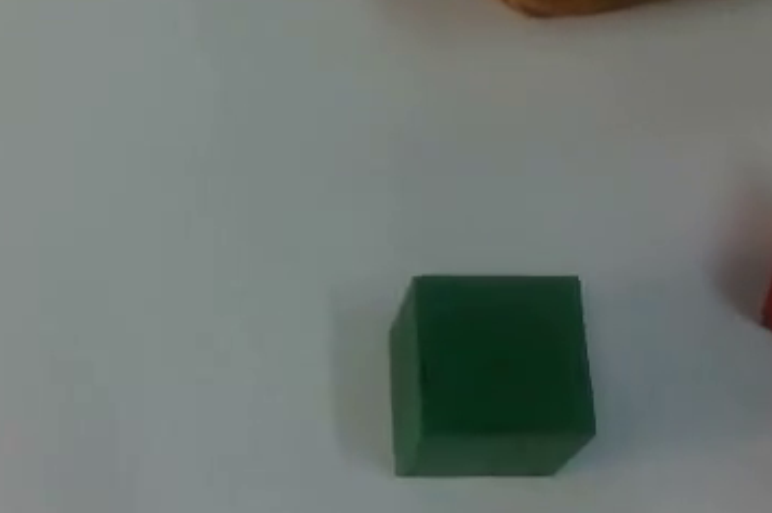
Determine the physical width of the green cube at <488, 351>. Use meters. roughly 0.059 m
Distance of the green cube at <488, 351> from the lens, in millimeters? roughly 378 mm
